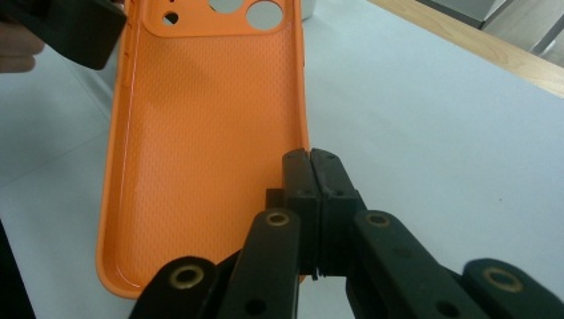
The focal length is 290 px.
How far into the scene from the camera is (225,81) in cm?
11.9

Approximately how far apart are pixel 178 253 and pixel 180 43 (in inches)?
3.33

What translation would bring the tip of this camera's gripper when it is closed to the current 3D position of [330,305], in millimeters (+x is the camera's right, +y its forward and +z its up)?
(26, 87, -93)

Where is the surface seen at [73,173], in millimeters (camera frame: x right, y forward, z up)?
(-184, 255, -12)

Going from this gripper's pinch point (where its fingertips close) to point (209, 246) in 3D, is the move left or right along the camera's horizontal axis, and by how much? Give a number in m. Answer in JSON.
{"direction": "left", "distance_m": 0.034}

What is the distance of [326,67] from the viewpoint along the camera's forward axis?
34.2cm

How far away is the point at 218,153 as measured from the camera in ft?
0.357

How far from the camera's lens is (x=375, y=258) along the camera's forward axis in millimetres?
61

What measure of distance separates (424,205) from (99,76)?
36.5cm

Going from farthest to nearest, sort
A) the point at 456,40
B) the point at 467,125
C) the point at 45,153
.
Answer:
the point at 456,40
the point at 467,125
the point at 45,153

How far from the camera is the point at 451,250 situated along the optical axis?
0.222 m

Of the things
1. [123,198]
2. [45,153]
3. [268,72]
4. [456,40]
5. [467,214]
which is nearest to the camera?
[123,198]

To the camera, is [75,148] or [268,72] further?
[75,148]

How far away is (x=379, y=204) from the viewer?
9.57 inches

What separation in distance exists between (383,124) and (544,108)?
7.19 inches

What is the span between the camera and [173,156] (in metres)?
0.106

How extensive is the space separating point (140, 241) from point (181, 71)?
0.221 feet

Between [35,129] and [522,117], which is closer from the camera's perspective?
[35,129]

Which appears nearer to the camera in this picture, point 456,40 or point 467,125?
point 467,125

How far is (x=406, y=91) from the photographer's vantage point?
1.057 ft

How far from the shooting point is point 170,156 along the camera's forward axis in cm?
10.6

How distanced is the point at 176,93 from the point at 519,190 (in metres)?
0.293

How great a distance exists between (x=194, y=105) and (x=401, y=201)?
19.8 centimetres

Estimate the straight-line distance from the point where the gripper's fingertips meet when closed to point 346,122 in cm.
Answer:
19.6

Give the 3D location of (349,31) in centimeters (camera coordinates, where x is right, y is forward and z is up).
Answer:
(9.2, 38.5, 17.3)

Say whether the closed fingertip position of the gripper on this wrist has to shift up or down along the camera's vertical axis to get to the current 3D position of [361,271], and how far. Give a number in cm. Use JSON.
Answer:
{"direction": "down", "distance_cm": 1.9}

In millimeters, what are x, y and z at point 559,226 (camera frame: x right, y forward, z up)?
(228, 235, -54)
